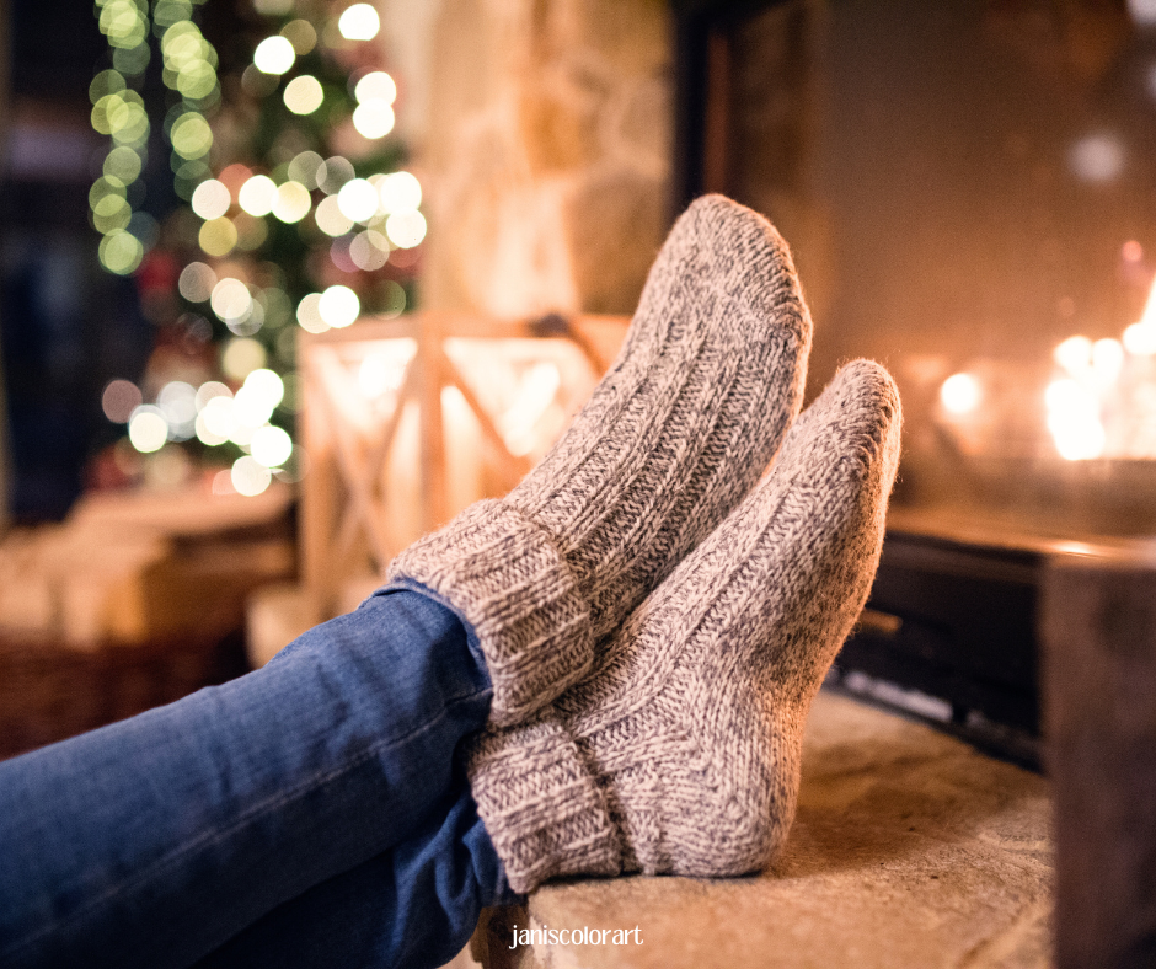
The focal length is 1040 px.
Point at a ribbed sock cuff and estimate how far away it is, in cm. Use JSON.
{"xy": [508, 601], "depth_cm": 49.7}
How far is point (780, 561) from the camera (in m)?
0.520
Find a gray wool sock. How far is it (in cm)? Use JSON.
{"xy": [708, 674], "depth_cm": 52.5}
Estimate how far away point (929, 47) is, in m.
0.759
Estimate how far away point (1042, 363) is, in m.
0.691
